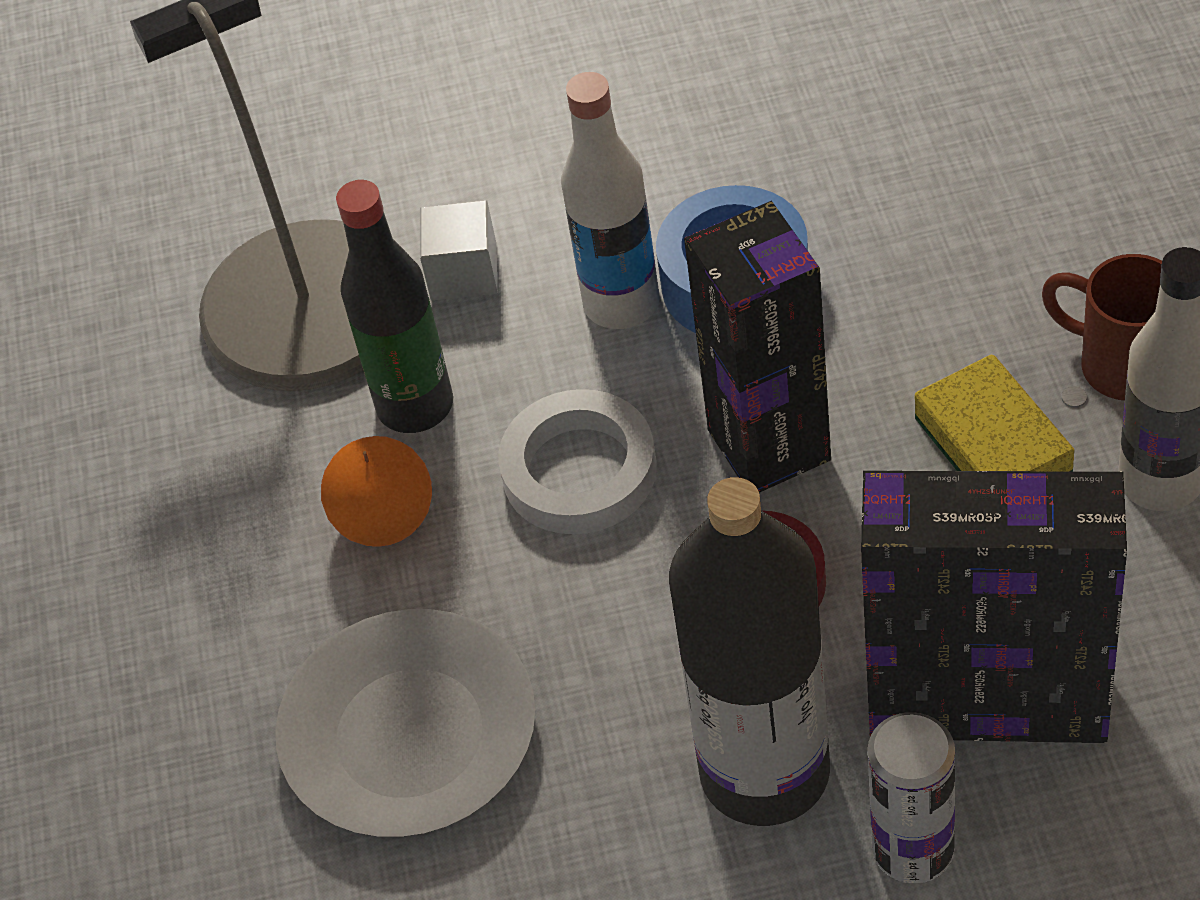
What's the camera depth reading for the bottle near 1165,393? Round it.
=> 1.7 m
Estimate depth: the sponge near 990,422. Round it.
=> 1.8 m
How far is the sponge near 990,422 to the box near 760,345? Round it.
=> 0.2 m
